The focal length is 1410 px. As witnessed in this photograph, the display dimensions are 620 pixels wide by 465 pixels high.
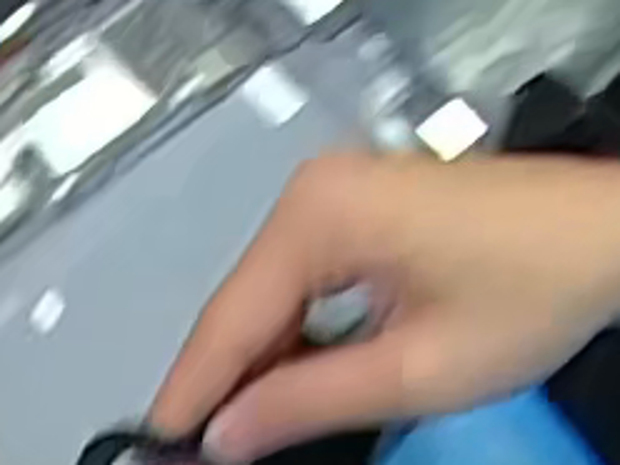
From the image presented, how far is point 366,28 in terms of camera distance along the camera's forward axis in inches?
20.09

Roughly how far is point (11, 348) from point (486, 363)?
0.17m

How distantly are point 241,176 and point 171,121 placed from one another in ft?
0.10

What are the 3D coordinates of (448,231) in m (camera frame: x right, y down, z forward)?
(0.035, 0.000, 0.369)

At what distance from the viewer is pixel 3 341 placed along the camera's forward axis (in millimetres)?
458

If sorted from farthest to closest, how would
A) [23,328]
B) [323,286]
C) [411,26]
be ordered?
1. [411,26]
2. [23,328]
3. [323,286]

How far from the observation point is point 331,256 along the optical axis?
1.190 feet

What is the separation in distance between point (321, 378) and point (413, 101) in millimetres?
155

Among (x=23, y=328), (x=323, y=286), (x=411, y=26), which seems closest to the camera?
(x=323, y=286)

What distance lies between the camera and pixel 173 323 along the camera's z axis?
47.2cm

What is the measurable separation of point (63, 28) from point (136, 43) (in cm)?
2.6

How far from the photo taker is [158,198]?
1.564 ft

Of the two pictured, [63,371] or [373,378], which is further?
[63,371]

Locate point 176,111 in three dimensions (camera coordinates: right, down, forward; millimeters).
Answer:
(-46, -42, 488)

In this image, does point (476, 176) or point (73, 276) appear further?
point (73, 276)

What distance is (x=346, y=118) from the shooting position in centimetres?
50.1

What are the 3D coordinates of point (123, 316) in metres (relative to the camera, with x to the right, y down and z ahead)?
(-0.062, 0.028, 0.468)

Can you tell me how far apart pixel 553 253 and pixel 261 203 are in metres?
0.14

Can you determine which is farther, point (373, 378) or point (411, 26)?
point (411, 26)

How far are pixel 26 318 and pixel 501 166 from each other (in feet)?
0.55

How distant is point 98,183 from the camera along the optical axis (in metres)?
0.47

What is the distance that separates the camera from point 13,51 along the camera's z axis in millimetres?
487

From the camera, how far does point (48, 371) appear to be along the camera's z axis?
18.15 inches
